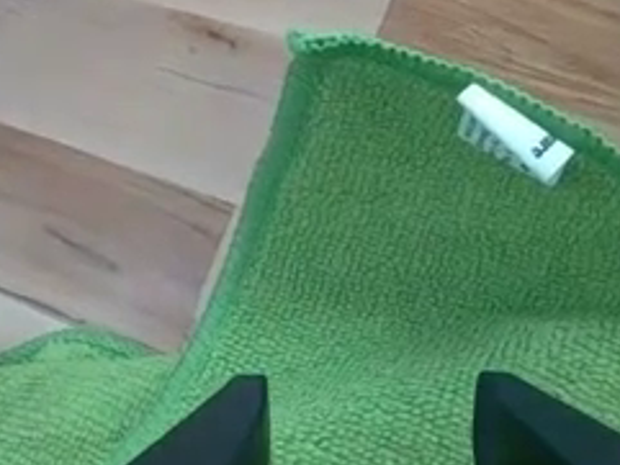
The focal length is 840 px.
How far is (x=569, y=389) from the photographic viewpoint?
0.16 meters

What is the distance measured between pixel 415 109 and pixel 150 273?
0.09 metres

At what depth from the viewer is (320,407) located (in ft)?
0.52

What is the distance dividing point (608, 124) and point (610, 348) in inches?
2.10

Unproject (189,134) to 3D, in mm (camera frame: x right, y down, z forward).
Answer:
(-31, -25, 217)

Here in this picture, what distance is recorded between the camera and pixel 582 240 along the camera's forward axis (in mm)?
162

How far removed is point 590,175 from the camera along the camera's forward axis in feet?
0.51

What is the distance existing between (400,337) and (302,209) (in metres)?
0.03

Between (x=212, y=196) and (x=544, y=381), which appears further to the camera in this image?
(x=212, y=196)

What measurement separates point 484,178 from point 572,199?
1.7 centimetres

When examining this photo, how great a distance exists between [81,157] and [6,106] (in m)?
0.03

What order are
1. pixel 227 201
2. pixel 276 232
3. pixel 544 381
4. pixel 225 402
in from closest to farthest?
1. pixel 225 402
2. pixel 544 381
3. pixel 276 232
4. pixel 227 201

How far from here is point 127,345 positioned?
0.21 meters

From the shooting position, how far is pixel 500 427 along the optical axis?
0.09 meters

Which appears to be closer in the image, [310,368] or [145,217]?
[310,368]

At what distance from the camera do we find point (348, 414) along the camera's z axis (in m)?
0.16

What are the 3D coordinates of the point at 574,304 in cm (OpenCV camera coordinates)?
(5.2, 1.4, 16.4)

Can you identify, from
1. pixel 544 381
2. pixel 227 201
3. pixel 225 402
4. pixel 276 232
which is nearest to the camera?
pixel 225 402

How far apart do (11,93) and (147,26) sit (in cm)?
4.5

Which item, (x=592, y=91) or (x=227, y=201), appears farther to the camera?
(x=227, y=201)

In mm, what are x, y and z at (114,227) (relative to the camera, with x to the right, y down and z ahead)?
(-51, -1, 219)

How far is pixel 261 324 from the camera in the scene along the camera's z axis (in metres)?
0.18

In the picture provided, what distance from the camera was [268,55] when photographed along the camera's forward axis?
0.21m
